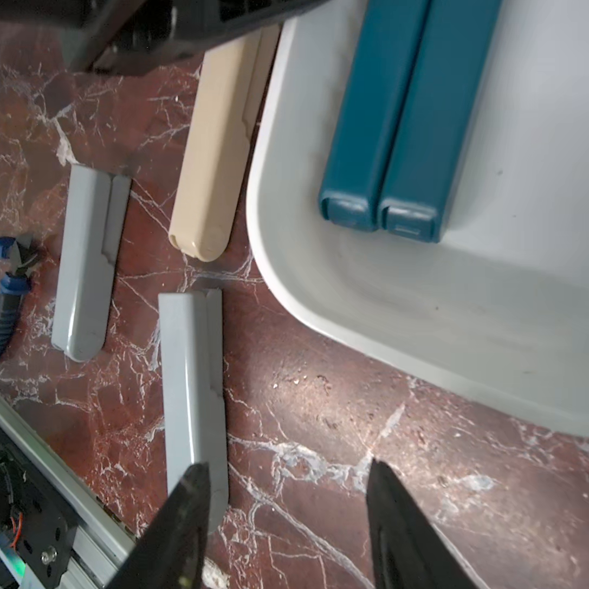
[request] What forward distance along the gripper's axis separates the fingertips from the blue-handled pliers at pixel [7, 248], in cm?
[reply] 26.1 centimetres
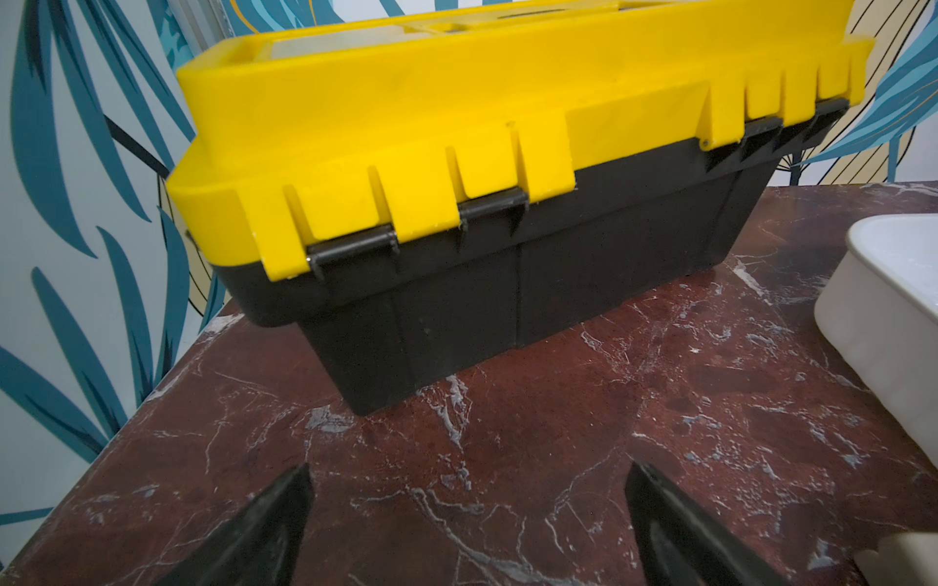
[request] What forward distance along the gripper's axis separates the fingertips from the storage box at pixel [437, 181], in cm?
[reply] 5.9 centimetres
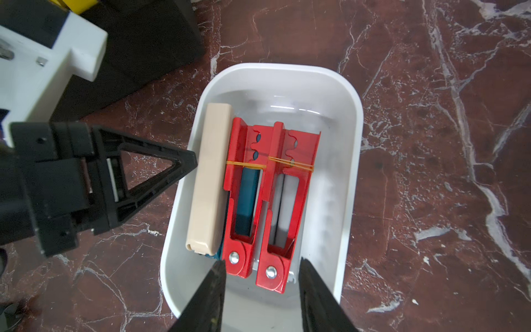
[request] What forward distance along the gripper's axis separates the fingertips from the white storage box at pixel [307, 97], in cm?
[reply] 16.9 centimetres
